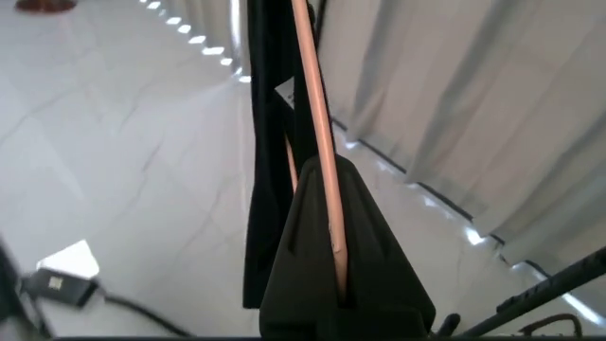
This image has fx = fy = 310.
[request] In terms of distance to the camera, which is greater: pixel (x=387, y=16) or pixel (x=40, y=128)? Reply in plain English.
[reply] Farther: pixel (x=40, y=128)
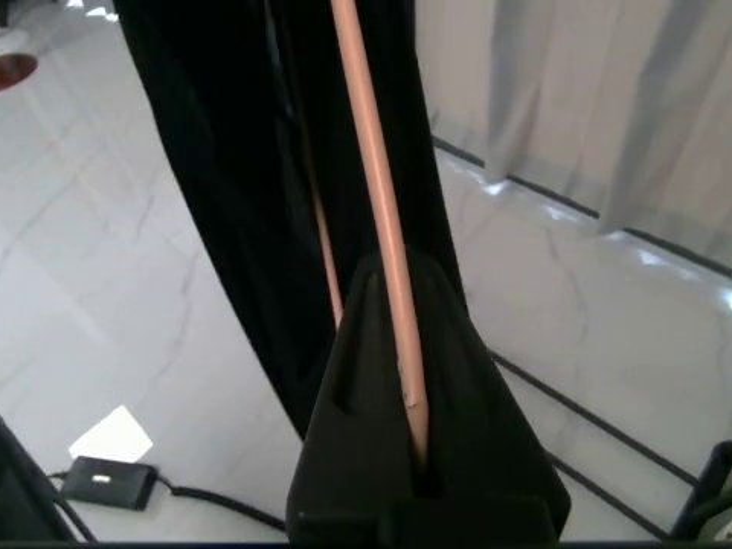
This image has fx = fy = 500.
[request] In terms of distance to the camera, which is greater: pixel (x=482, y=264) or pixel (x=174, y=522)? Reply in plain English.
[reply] Farther: pixel (x=482, y=264)
